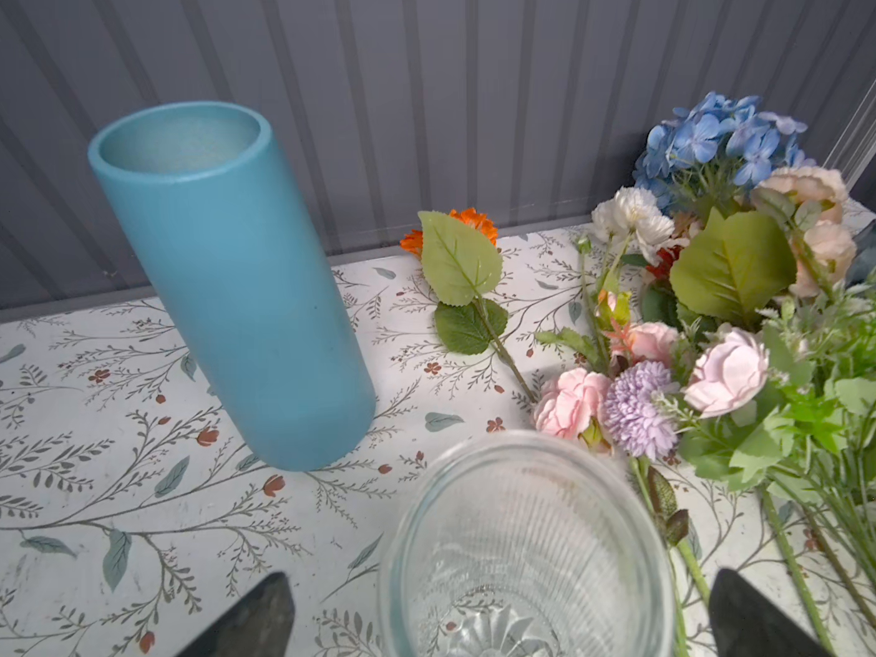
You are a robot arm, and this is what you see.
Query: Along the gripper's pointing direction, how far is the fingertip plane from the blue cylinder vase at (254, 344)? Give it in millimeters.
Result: 142 mm
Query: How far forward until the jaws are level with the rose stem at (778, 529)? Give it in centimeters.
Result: 15.3 cm
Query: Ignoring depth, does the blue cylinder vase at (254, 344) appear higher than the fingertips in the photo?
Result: Yes
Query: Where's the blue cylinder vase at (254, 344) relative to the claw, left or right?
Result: Left
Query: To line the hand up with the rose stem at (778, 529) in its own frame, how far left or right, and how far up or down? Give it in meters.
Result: Right 0.205 m, down 0.153 m
